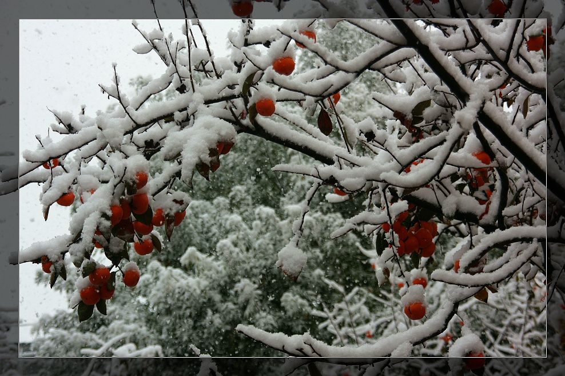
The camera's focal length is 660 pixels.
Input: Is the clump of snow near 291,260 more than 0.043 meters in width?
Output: Yep
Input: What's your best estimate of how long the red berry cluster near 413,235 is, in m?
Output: 0.16
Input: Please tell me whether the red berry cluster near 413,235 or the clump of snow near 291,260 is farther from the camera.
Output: red berry cluster
